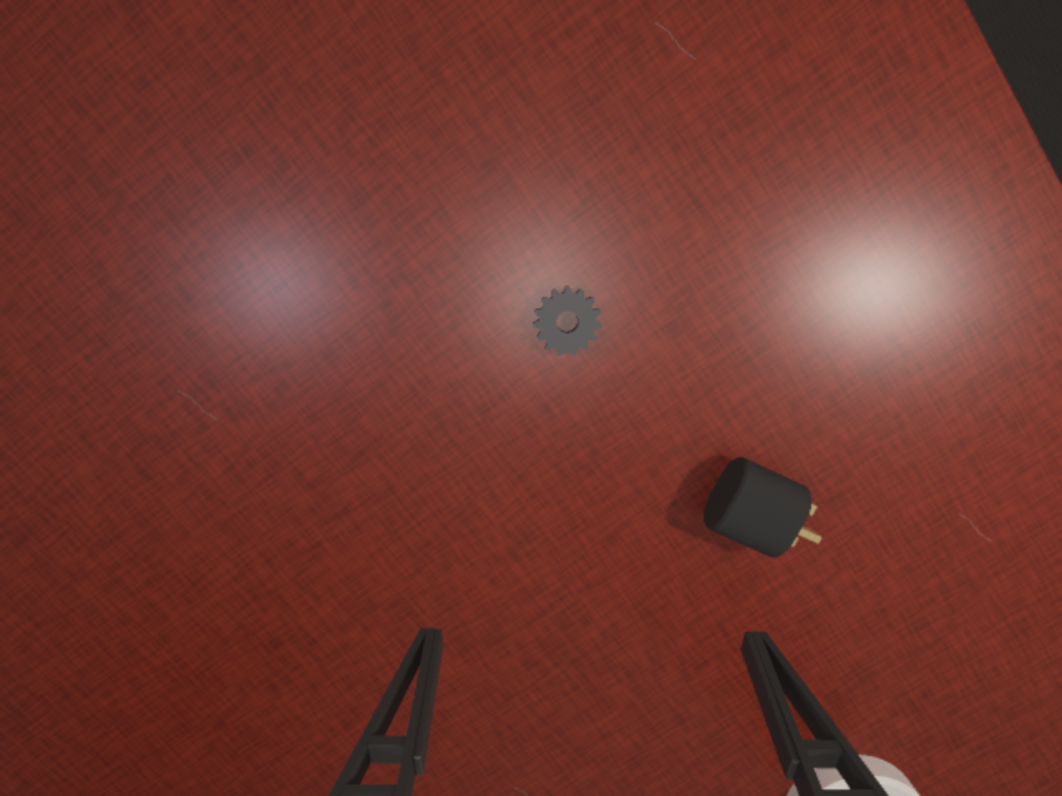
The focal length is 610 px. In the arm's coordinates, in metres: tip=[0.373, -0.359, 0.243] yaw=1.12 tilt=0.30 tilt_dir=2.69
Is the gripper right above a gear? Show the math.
Gear: pixel (578, 332)
Spot straight below the gripper: (557, 421)
Error right in the image ≈ 0.011 m
Error up in the image ≈ 0.054 m
Image right, in the arm's axes = (cos(yaw), sin(yaw)) = (cos(1.12), sin(1.12)) = (0.436, 0.900)
Image up, in the arm's axes = (-sin(yaw), cos(yaw)) = (-0.900, 0.436)
Move = error right × image right + error up × image up = 0.011 × (0.436, 0.900) + 0.054 × (-0.900, 0.436) = (-0.044, 0.033) m
New position = tip + move = (0.373, -0.359) + (-0.044, 0.033) = (0.329, -0.326) m
Length of the move = √((-0.044)² + 0.033²) = 0.055 m
Lined up (within 0.02 m)? 0.055 ≥ 0.02, so no
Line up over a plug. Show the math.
Plug: pixel (759, 508)
Spot straight below the gripper: (557, 421)
Error right in the image ≈ 0.110 m
Error up in the image ≈ -0.040 m
Image right, in the arm's axes = (cos(yaw), sin(yaw)) = (cos(1.12), sin(1.12)) = (0.436, 0.900)
Image up, in the arm's axes = (-sin(yaw), cos(yaw)) = (-0.900, 0.436)
Move = error right × image right + error up × image up = 0.110 × (0.436, 0.900) + (-0.040) × (-0.900, 0.436) = (0.084, 0.082) m
New position = tip + move = (0.373, -0.359) + (0.084, 0.082) = (0.457, -0.277) m
Length of the move = √(0.084² + 0.082²) = 0.117 m
Lined up before moving (within 0.02 m)? 0.117 ≥ 0.02, so no
